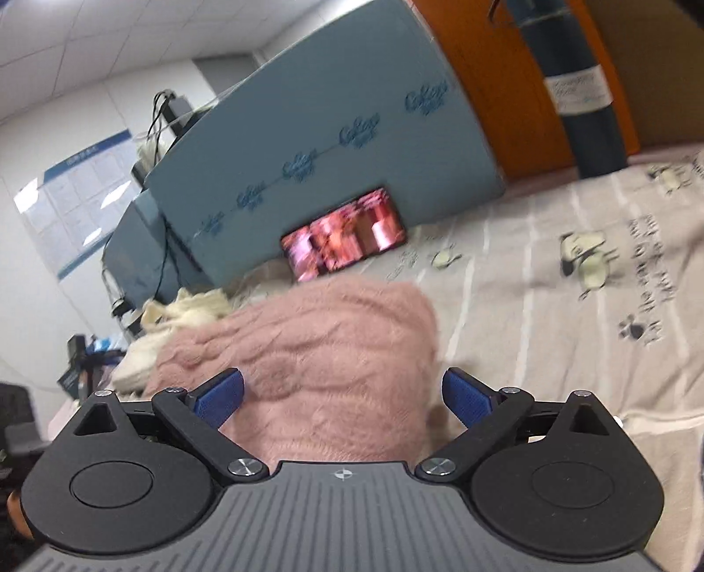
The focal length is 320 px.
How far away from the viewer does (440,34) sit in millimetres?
273

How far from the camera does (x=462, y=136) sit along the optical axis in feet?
1.06

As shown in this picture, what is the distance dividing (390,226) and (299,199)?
0.12m

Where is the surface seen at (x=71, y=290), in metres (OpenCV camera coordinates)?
(-1.791, -0.020, 1.652)

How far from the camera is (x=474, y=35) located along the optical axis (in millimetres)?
255

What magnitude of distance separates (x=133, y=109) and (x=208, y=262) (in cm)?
274.1

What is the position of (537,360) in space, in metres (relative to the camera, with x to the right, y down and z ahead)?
(0.100, 0.034, 0.144)

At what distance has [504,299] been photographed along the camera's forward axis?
0.20 m

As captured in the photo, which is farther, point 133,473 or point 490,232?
point 490,232

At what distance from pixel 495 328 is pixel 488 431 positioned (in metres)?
0.13

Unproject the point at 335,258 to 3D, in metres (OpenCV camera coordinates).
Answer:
(-0.006, -0.044, 0.416)

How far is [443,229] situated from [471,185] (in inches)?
2.59

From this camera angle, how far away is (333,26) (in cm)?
28.0

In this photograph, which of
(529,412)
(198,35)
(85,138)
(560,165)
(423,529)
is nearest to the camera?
(423,529)

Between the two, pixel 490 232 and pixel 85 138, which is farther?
pixel 85 138

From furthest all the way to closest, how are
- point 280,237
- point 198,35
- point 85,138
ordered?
point 198,35
point 85,138
point 280,237

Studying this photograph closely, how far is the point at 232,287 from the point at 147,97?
2.93 metres

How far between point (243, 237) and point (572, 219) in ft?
1.37

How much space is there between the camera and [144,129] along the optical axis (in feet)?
7.25

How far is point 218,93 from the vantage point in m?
2.86

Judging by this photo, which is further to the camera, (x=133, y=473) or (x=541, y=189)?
(x=541, y=189)

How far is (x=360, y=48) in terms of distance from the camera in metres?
0.29

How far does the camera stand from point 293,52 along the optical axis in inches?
12.05
